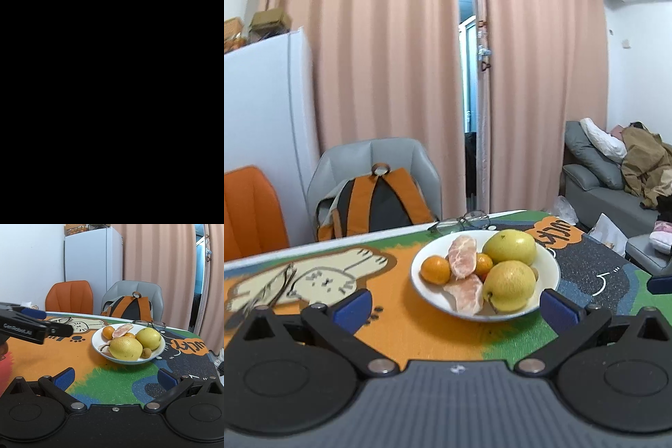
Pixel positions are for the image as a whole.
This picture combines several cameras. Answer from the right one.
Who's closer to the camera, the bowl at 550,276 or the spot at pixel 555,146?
The bowl at 550,276 is nearer the lens.
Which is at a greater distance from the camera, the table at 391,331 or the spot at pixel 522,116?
The spot at pixel 522,116, by depth.
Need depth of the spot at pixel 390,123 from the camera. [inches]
That's 55.2 inches.
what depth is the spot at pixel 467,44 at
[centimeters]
Its depth is about 141.5 centimeters.
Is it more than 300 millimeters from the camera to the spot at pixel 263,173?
Yes.
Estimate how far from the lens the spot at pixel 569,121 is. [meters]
It's about 1.907 meters away.
